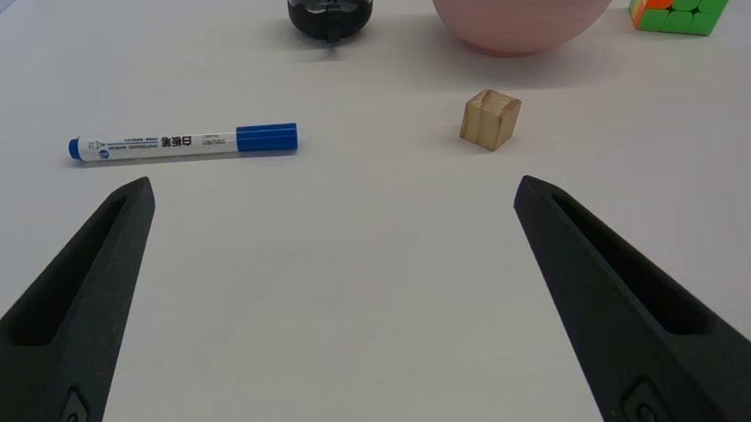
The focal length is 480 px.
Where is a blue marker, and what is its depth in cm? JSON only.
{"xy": [256, 137], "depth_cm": 30.1}
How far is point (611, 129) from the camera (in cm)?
30.8
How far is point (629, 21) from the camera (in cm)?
43.4
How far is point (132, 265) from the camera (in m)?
0.105
